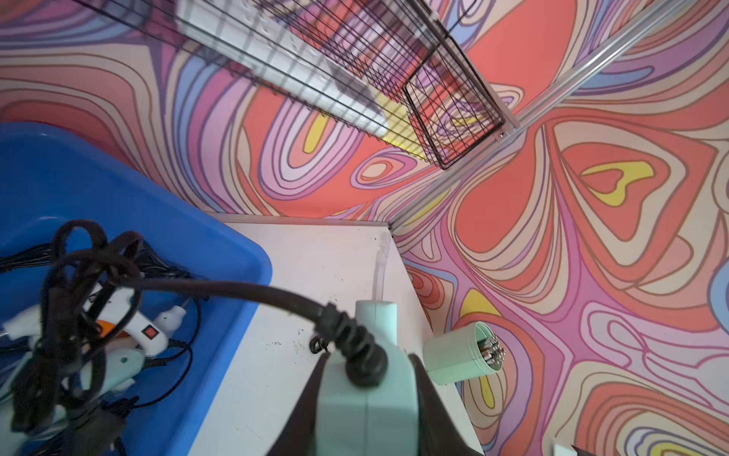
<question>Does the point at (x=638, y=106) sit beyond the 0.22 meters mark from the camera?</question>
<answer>yes</answer>
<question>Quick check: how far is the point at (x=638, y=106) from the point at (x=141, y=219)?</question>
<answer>Best guess: 0.893 meters.</answer>
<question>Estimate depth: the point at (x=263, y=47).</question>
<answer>I'd say 0.140 meters.</answer>
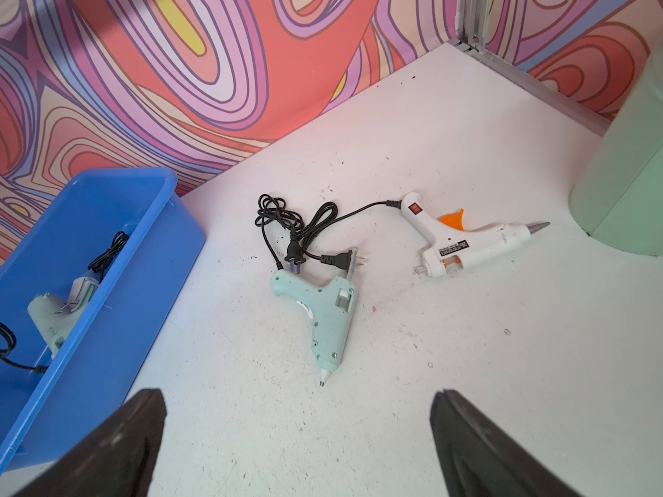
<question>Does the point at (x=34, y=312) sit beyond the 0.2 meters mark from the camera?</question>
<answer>yes</answer>
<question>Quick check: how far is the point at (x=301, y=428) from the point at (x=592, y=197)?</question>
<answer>Best guess: 0.364 meters.</answer>
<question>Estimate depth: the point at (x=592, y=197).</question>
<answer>I'd say 0.299 meters.</answer>
